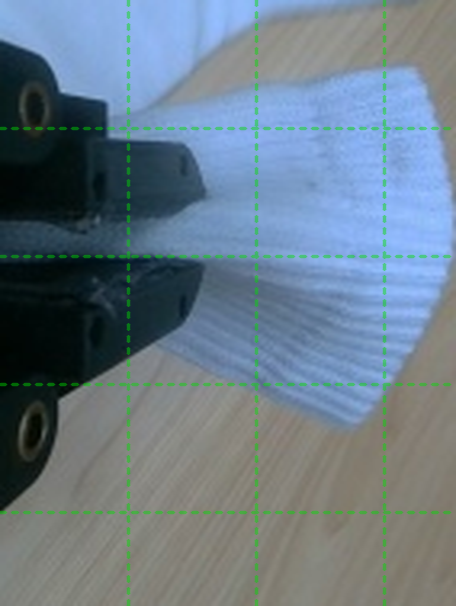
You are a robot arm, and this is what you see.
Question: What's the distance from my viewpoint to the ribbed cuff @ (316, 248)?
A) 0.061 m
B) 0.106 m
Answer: B

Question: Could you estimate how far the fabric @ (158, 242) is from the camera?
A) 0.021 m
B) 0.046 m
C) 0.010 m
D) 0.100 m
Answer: D

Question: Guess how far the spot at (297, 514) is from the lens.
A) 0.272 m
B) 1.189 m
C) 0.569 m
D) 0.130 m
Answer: A

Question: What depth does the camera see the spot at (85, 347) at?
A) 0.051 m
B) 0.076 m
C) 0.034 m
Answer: B

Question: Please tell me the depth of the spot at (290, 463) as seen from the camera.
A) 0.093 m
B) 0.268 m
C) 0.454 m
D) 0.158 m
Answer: B

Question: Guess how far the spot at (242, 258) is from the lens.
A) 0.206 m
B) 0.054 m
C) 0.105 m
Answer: C

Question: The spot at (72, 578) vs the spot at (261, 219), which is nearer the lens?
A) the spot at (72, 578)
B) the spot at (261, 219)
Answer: B

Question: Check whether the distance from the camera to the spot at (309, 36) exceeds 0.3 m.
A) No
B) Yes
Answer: A

